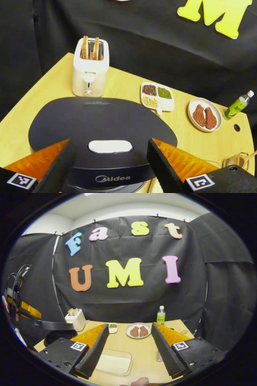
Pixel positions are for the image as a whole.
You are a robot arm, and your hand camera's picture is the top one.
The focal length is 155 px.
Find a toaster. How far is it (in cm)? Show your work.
Pixel: (90, 70)
Edges: (73, 65), (108, 68)
Size in pixels = √((108 - 73)² + (68 - 65)²) = 35 px
Physical size ≈ 10.8 cm
Depth = focal length × physical size / size in pixels = 155 × 10.8 / 35 = 47.8 cm
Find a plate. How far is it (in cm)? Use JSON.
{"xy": [204, 121], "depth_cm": 54.5}
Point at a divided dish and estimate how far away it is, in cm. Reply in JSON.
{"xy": [156, 95], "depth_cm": 62.4}
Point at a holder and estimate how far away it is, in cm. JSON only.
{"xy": [235, 160], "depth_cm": 35.0}
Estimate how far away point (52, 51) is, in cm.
82.1
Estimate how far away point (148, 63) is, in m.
0.754
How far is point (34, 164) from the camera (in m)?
0.091
